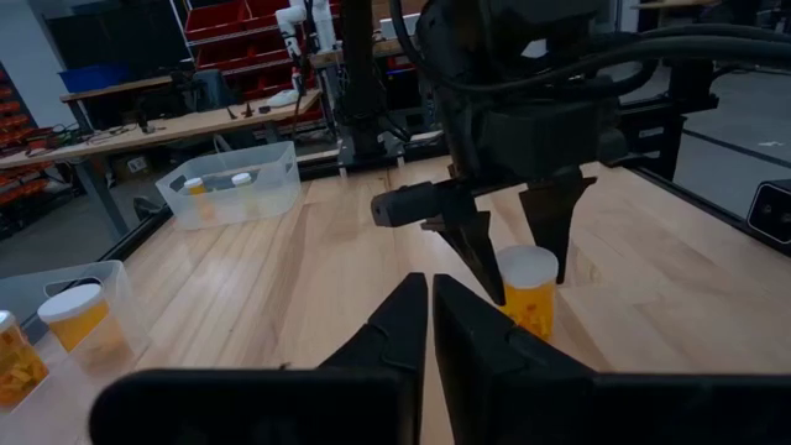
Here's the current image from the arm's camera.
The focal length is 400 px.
What's the forward offset of the white cap located at (78, 298) from the fingertips along the tool axis? -> approximately 7.5 in
To line the hand up with the white cap located at (78, 298), how far left or right, and how far up or down? -> left 10.9 in / down 4.4 in
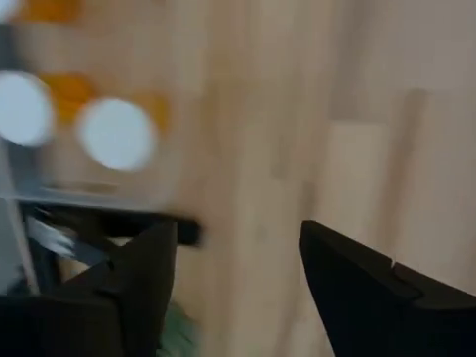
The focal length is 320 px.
What's the forward offset of the white cap located at (16, 103) from the fingertips along the tool axis? -> approximately 3.5 in
To line the hand up with the white cap located at (16, 103), how far left or right, and how far up or down? -> left 4.9 in / up 1.4 in
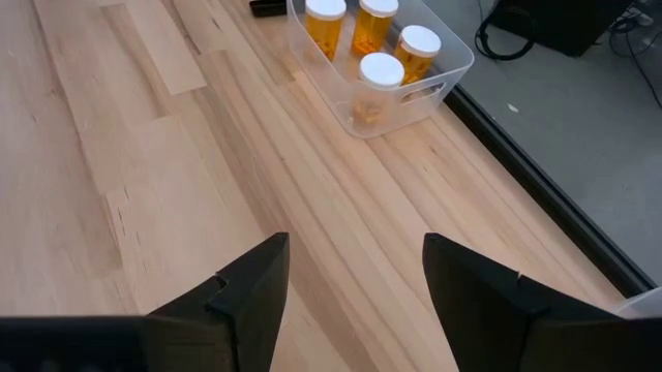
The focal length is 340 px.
What's the forward offset of the bottle located at (419, 42) from the fingertips along the tool axis? -> approximately 11.7 in
To line the hand up with the white cap located at (383, 70), how far left or right, and how far up or down? -> right 1.6 in / up 1.9 in
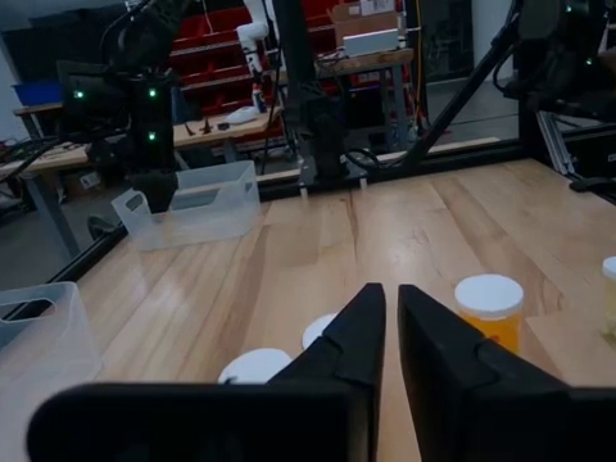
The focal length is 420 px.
What's the forward offset of the white cap located at (489, 294) from the fingertips along the tool axis? -> approximately 6.3 in
